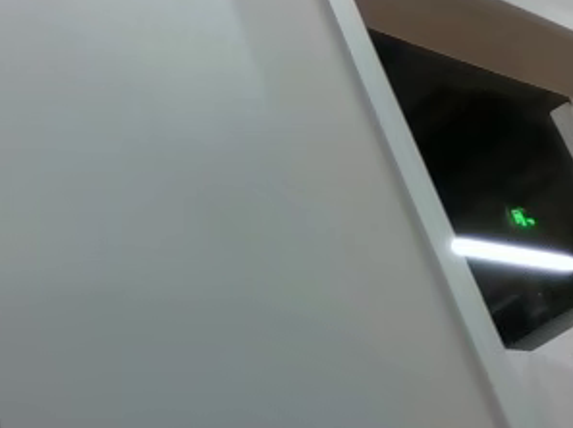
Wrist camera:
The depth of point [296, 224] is 1.109 m.
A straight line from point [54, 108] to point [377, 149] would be 0.448 m long.
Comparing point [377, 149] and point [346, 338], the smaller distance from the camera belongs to point [346, 338].
